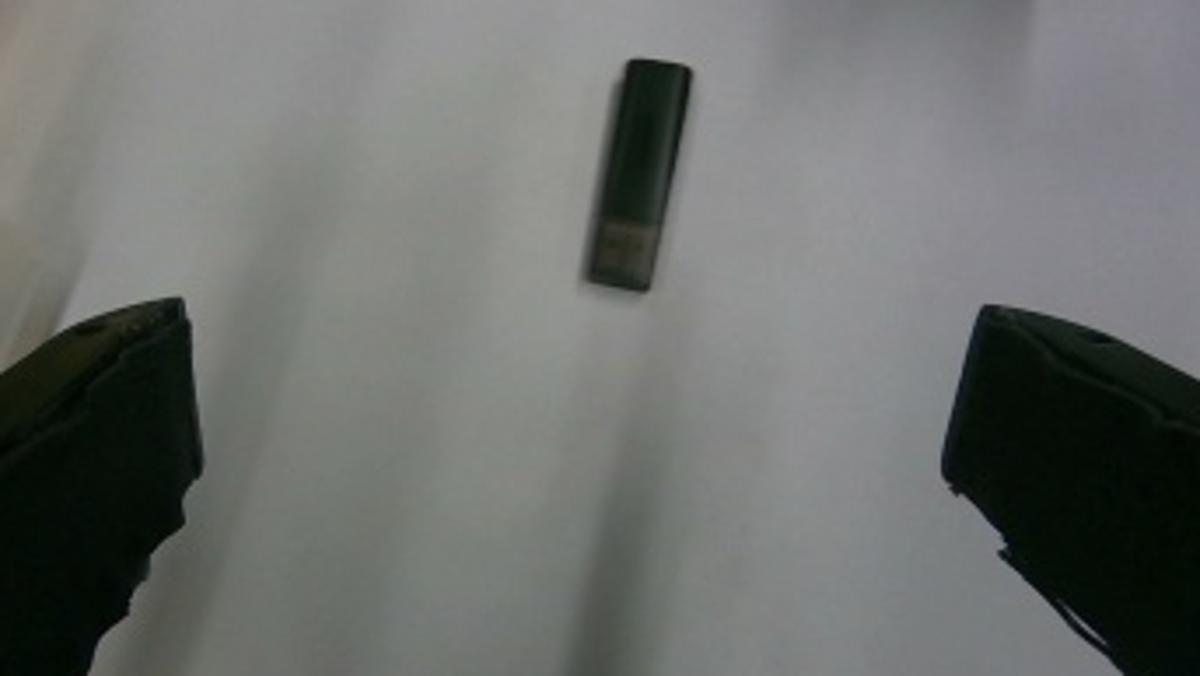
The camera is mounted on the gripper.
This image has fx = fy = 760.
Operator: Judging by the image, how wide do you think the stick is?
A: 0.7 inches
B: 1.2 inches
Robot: A
